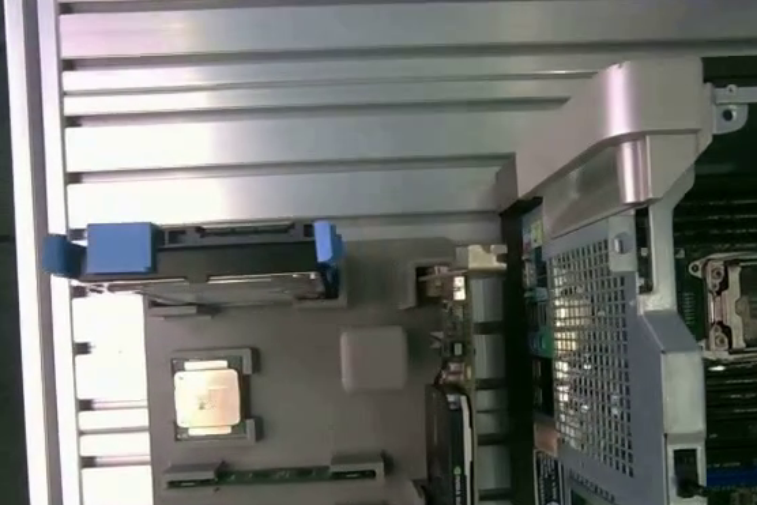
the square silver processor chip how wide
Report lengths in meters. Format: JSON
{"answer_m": 0.043}
